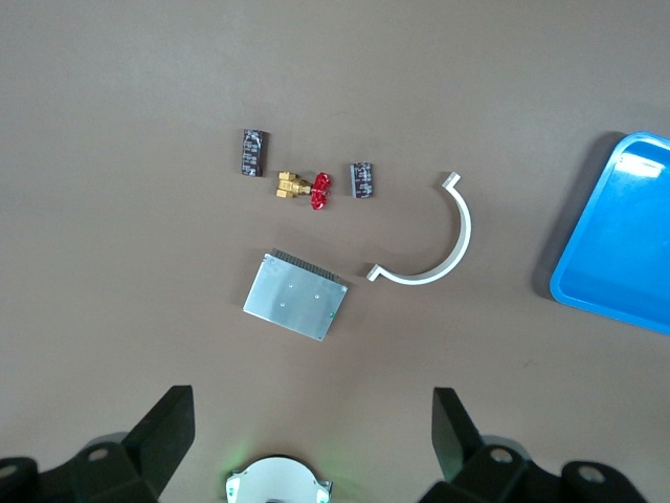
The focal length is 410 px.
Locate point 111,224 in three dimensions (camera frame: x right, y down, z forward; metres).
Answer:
(-0.340, -0.047, 0.605)

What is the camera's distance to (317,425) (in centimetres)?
71.5

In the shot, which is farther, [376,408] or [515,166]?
[376,408]

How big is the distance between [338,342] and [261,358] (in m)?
0.132

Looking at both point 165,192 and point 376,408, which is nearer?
point 165,192

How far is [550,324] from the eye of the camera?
66.6 centimetres

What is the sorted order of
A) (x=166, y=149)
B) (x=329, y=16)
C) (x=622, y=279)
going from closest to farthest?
(x=329, y=16)
(x=166, y=149)
(x=622, y=279)

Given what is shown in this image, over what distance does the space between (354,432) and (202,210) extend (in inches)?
18.16

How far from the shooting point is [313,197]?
555 millimetres

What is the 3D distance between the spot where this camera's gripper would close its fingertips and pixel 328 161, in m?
0.464

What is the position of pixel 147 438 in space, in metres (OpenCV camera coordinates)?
(-0.055, 0.052, 0.116)

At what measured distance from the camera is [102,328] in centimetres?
65.4

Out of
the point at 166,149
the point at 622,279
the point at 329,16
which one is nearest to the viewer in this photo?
the point at 329,16

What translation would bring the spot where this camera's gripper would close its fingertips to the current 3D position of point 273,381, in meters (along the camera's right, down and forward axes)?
(-0.099, 0.151, 0.523)

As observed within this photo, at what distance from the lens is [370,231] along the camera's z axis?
2.017 feet

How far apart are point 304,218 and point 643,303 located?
0.564 m

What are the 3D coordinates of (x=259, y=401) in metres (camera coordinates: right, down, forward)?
(-0.137, 0.252, 0.699)

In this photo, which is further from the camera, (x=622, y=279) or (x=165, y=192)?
(x=622, y=279)

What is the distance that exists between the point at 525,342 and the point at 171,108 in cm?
65.6

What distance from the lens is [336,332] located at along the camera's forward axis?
2.173 ft

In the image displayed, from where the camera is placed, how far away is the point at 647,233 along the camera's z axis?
0.620m

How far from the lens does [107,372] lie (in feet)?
2.220

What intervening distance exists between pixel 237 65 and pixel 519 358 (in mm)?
634

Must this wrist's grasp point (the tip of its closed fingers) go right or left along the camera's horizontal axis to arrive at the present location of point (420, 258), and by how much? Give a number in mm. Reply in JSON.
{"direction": "right", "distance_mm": 137}

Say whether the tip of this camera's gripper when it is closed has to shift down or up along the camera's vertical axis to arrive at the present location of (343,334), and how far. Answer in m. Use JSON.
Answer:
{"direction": "down", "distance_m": 0.066}

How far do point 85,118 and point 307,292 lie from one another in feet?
1.298

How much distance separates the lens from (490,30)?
0.539m
